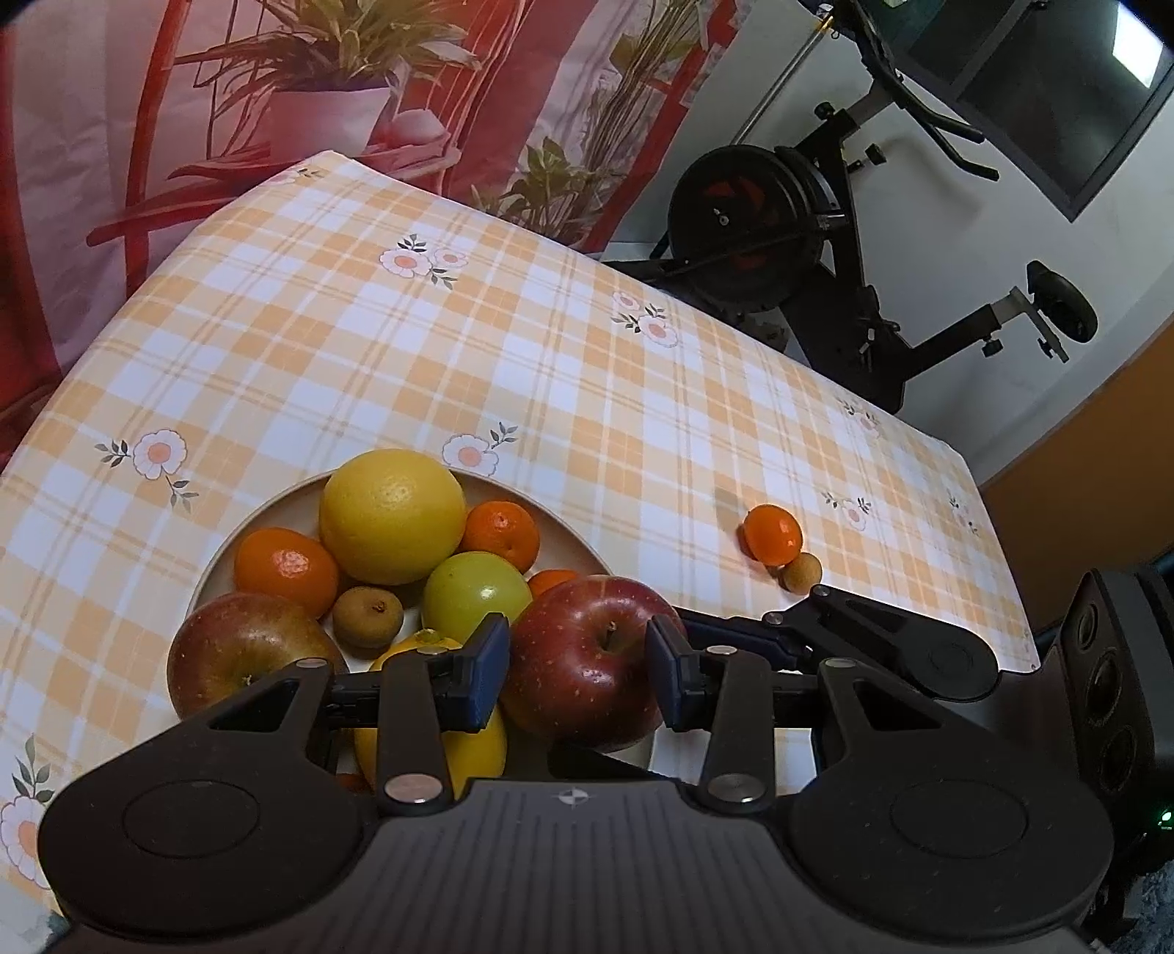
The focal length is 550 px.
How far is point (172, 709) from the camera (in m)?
0.161
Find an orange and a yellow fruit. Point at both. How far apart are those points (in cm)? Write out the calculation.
Orange: pixel (279, 561), depth ≈ 18.2 cm
Yellow fruit: pixel (393, 508), depth ≈ 19.5 cm
Difference in the image plane ≈ 4.7 cm
Depth difference = 19.5 − 18.2 = 1.3 cm
Straight-line distance = √(difference in the image plane² + depth difference²) = √(4.7² + 1.3²) = 4.9 cm
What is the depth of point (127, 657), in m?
0.160
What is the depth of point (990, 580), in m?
0.484
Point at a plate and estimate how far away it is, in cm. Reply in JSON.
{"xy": [295, 508], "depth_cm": 20.9}
